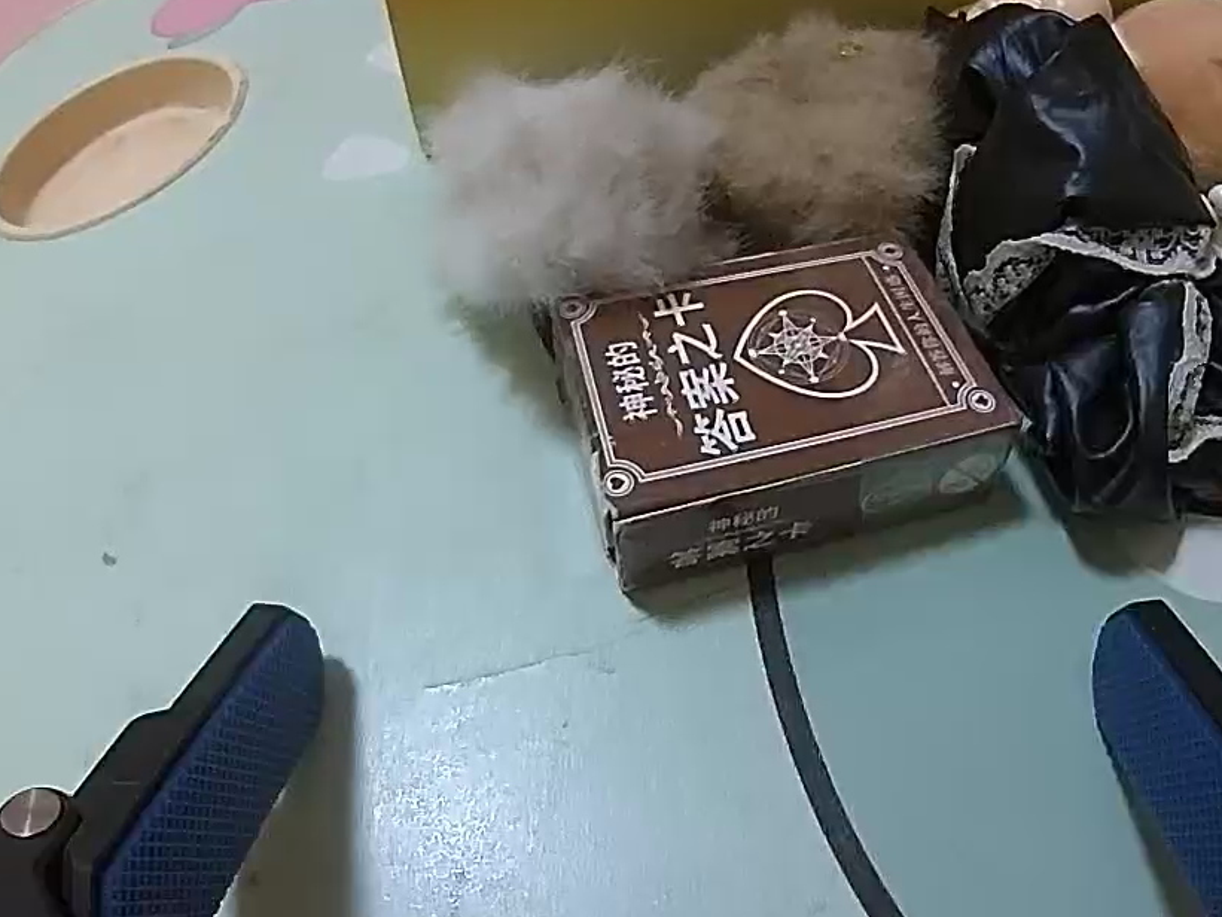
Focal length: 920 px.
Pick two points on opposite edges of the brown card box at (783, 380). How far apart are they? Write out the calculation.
Physical size ≈ 4.0 cm
Edges: (749, 257), (827, 538)
Size in pixels = √((827 - 749)² + (538 - 257)²) = 292 px
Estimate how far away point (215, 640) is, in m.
0.107
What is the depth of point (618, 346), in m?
0.118
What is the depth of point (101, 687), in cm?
10.0
